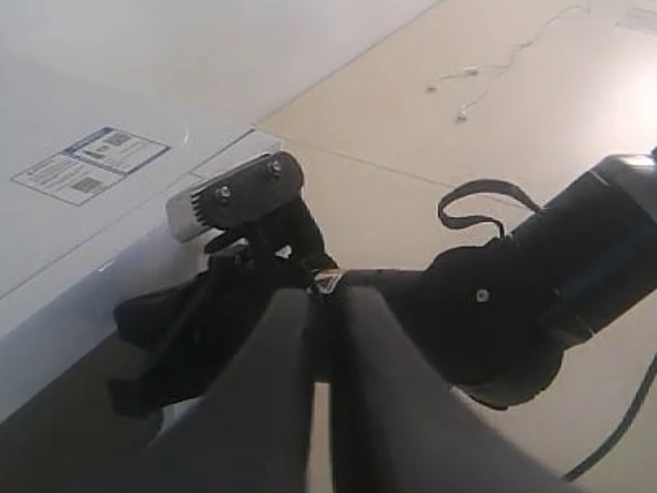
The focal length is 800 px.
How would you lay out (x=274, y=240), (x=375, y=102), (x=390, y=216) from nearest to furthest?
(x=274, y=240) → (x=390, y=216) → (x=375, y=102)

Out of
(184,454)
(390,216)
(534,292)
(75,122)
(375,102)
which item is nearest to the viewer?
(184,454)

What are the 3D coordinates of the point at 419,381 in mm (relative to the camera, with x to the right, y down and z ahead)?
(10, 15, 90)

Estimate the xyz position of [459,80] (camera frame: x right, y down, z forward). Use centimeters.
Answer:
(21.4, -26.9, 127.5)

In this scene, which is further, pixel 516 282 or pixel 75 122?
pixel 75 122

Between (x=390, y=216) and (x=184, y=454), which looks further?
(x=390, y=216)

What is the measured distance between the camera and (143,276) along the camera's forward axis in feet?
1.61

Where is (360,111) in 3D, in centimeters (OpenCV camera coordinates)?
(4.9, -20.3, 118.6)

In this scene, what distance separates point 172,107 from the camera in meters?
0.62

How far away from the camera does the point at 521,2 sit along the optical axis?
61.90 inches

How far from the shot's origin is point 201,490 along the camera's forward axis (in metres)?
0.07

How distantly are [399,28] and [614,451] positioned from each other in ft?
3.12

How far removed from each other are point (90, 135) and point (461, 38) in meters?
0.98

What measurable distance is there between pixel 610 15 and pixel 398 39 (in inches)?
17.32

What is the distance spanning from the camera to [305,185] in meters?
1.02

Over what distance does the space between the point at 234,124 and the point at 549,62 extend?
34.64 inches

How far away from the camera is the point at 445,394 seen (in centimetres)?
8.7

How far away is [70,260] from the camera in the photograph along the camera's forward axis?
18.43 inches

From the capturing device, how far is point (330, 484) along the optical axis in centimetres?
63.7

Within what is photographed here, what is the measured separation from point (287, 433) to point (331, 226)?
86.4 cm

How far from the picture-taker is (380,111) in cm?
118.6

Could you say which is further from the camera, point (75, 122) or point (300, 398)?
point (75, 122)

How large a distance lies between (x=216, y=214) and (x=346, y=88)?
2.686 ft
